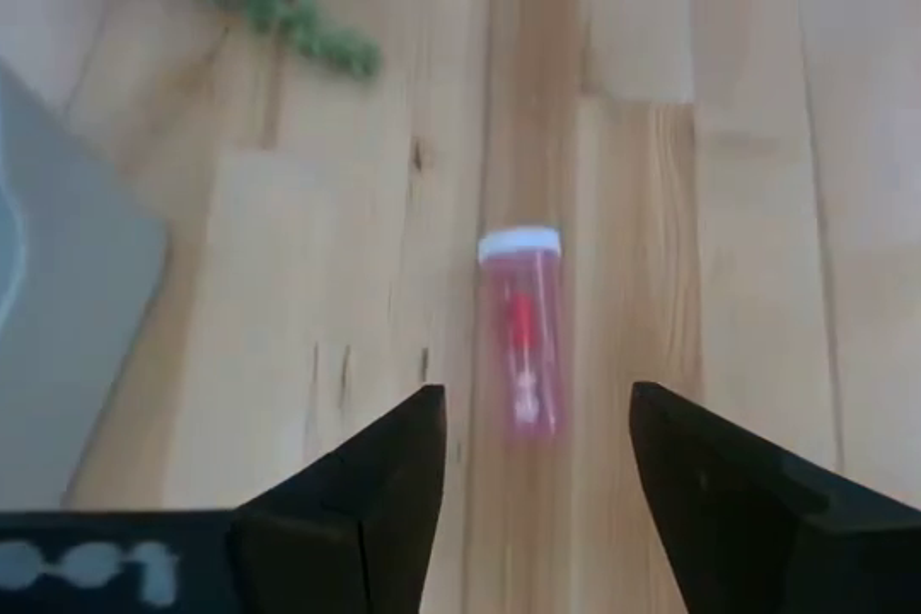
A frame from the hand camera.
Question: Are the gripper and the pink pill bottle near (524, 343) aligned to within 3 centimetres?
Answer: yes

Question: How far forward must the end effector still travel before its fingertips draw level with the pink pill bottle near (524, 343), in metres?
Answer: 0.077

